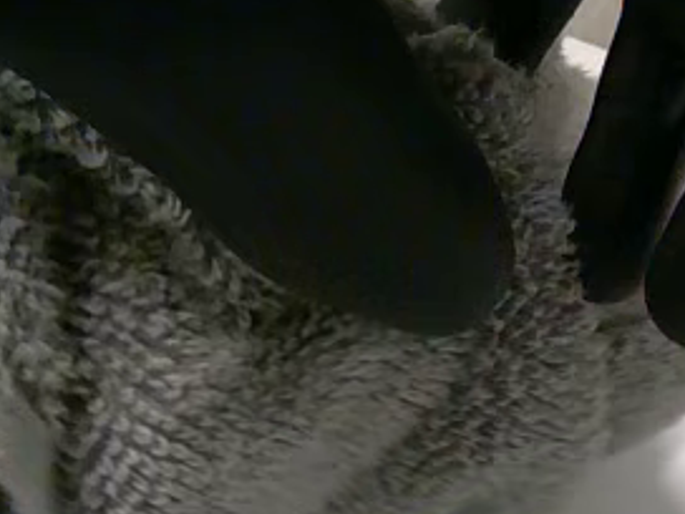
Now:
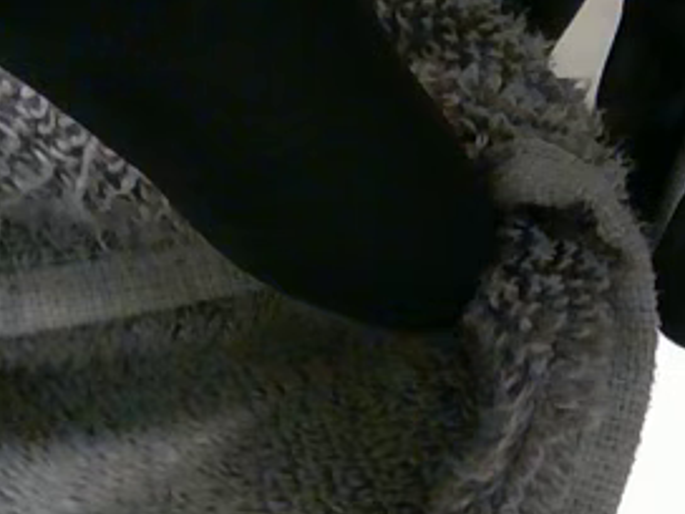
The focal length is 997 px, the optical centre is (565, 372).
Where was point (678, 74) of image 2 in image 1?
on the gripper
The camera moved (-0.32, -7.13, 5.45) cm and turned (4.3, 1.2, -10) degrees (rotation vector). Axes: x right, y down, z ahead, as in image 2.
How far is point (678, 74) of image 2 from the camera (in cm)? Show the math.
Same point in image 1: it moves with the camera, so can't triangulate
Depth by eye ≈ 14.8 cm
